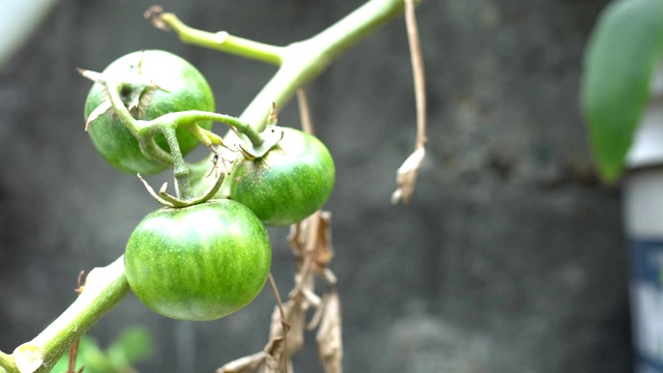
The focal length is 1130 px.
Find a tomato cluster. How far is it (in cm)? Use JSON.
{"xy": [211, 229], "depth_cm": 31.9}
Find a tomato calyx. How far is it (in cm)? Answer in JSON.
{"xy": [181, 201], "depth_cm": 32.4}
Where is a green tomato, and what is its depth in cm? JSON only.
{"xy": [198, 260], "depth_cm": 31.8}
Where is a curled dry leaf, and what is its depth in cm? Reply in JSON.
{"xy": [408, 176], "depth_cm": 43.1}
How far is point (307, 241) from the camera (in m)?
0.464
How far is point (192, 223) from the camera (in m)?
0.318
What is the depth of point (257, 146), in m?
0.351
